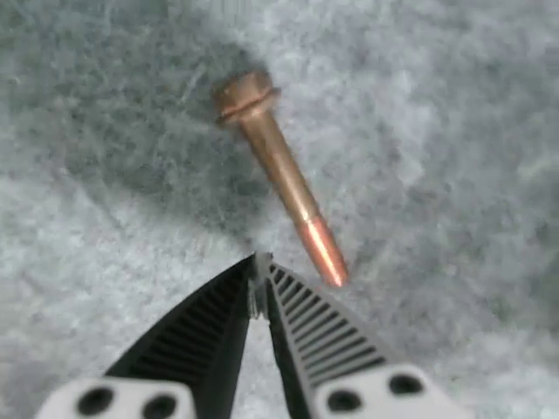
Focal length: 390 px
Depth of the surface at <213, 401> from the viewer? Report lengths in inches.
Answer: 3.2 in
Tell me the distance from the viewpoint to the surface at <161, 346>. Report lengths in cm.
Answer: 8.8 cm
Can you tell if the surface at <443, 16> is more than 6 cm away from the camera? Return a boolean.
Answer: true
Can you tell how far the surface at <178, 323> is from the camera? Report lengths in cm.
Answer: 9.6 cm
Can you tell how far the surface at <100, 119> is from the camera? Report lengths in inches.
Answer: 4.8 in
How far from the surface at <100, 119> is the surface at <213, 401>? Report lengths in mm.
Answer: 89 mm
